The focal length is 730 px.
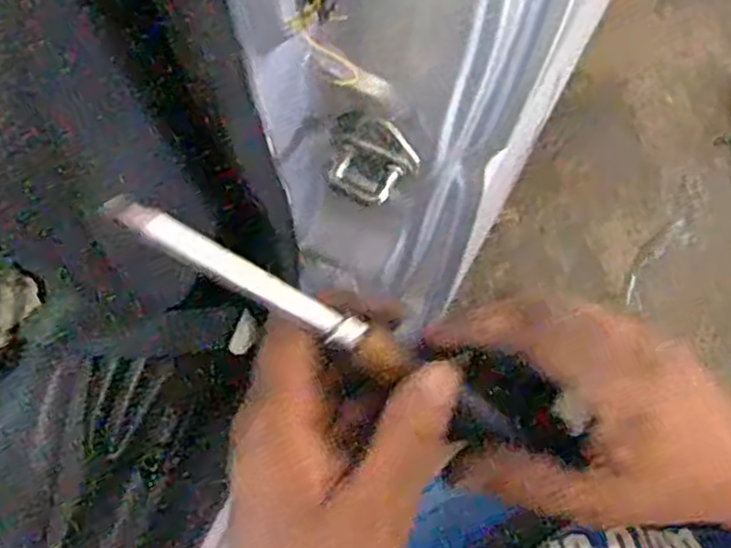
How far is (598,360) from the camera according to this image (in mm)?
259

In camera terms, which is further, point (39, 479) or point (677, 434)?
point (39, 479)

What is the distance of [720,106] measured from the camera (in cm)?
153.4

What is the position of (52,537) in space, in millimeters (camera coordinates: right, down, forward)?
(-235, 199, 544)

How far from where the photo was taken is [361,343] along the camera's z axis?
10.53 inches

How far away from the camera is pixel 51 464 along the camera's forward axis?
54.9 centimetres

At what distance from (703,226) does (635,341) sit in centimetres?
140.9

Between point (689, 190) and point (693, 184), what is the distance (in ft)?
0.051

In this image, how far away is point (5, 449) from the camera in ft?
1.709

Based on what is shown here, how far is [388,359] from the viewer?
270 millimetres

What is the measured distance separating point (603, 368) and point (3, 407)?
0.437m

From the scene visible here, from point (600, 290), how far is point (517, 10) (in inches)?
50.18

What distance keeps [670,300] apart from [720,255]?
0.509 ft

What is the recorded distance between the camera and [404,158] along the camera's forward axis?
394 millimetres

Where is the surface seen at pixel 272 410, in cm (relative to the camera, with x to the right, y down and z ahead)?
(-3.2, 4.8, 25.4)

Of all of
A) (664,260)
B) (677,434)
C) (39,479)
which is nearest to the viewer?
(677,434)

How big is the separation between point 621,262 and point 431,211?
45.10 inches

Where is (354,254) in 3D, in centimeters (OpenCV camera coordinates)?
(-0.7, -1.3, 50.4)

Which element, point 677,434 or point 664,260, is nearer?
point 677,434

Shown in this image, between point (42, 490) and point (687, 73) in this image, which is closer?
point (42, 490)

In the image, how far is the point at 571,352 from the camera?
0.261 m

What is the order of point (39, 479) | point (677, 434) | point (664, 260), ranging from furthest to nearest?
1. point (664, 260)
2. point (39, 479)
3. point (677, 434)

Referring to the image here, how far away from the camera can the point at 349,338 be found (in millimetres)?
267
